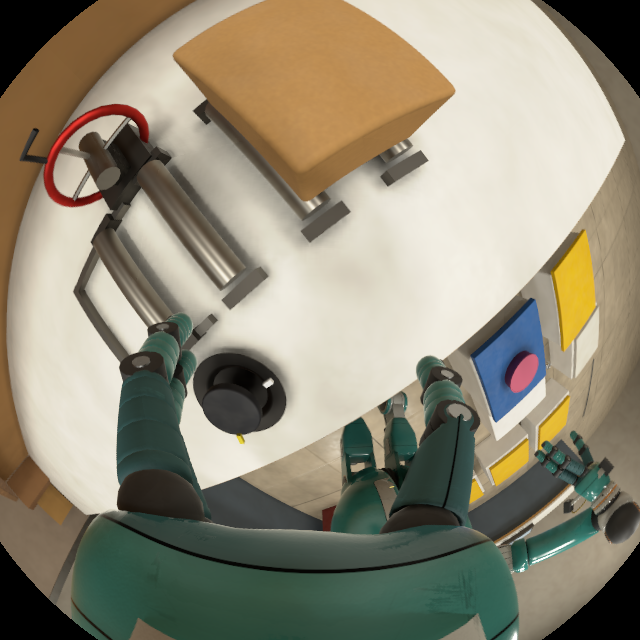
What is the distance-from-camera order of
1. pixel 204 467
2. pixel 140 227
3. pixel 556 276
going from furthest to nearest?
pixel 556 276
pixel 204 467
pixel 140 227

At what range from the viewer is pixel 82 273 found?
30.3cm

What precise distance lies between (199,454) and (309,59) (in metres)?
0.73

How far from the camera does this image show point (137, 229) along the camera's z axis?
30.9 centimetres

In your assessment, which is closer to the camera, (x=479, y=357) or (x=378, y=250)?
(x=378, y=250)

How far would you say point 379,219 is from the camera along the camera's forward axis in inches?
12.77

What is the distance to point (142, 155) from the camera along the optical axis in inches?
9.21

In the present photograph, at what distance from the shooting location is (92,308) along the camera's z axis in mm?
338

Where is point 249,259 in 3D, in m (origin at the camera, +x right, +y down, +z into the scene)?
(-0.107, -0.092, 0.339)

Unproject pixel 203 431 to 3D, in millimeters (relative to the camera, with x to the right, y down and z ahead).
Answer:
(-266, 254, 448)

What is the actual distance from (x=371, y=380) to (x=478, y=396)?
1.13 metres

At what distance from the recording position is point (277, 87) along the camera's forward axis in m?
0.11

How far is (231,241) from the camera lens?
1.078ft

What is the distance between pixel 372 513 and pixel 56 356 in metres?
1.00

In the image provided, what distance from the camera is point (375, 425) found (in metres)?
1.54

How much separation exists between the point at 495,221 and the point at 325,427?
523 millimetres

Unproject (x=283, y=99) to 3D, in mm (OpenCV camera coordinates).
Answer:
(-27, -164, 118)

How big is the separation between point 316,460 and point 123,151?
2031mm

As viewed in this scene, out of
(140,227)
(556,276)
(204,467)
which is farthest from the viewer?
(556,276)

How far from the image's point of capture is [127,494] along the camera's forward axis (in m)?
0.02

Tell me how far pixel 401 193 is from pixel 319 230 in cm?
14.9

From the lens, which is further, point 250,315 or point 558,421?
point 558,421

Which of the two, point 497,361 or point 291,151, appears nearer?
point 291,151
